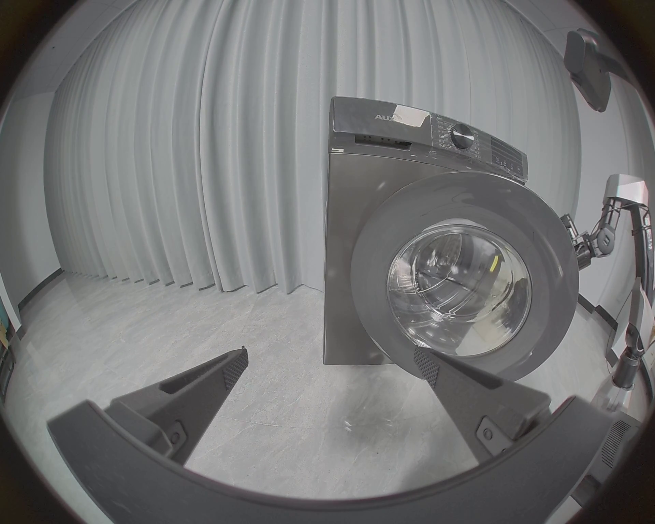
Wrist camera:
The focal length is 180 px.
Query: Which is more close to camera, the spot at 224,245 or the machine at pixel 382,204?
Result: The closer one is the machine at pixel 382,204.
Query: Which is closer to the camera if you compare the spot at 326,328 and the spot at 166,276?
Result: It looks like the spot at 326,328 is nearer.
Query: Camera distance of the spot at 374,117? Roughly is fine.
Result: The camera is 290 mm from the spot at 374,117.
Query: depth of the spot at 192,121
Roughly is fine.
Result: Estimated at 614 mm.
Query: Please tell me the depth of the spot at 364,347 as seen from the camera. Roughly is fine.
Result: 585 mm from the camera.
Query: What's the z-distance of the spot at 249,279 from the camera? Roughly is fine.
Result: The spot at 249,279 sits about 1051 mm away.
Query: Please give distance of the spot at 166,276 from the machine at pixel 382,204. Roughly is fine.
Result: Close to 1489 mm.
